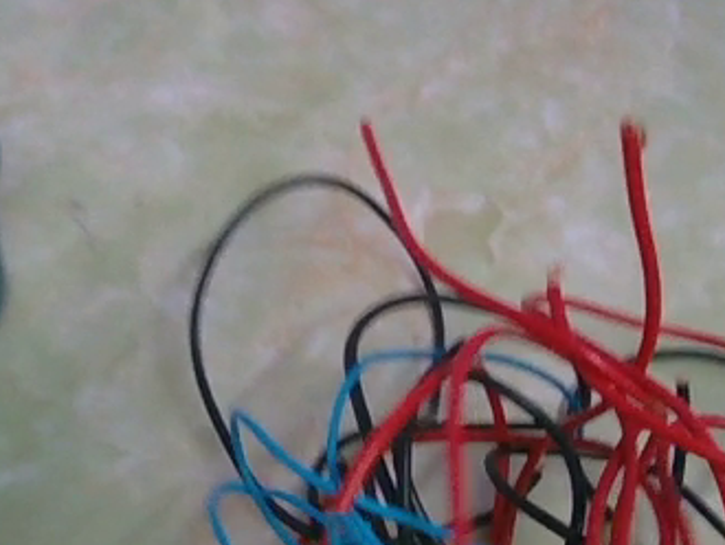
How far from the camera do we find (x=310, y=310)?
295 millimetres

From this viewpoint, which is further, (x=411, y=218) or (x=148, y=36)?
(x=148, y=36)

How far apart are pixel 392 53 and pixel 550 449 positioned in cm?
22.2

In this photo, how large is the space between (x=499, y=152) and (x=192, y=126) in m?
0.129

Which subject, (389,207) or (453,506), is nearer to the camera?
(453,506)

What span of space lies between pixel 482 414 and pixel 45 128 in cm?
21.8

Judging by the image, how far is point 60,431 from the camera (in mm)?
258

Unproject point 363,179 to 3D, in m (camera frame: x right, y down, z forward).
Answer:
(0.000, -0.037, 0.344)

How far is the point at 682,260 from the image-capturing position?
320mm

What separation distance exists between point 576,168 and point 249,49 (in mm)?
161

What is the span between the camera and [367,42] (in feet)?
1.353

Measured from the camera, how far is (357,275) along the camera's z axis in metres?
0.308

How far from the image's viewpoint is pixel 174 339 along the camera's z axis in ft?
0.933

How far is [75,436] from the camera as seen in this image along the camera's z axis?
0.257 m

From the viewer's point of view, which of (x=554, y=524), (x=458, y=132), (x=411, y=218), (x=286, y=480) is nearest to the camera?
(x=554, y=524)

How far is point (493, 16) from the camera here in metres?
0.435

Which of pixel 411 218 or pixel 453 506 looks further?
pixel 411 218

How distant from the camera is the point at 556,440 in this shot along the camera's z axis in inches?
9.74

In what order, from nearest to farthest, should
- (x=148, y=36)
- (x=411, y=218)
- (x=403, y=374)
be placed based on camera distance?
(x=403, y=374) → (x=411, y=218) → (x=148, y=36)

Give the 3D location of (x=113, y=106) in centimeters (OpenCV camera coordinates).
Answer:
(-10.7, -7.1, 37.0)

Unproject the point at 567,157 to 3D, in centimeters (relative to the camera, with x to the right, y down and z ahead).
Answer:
(8.5, -4.7, 35.9)

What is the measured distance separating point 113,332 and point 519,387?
0.135 m
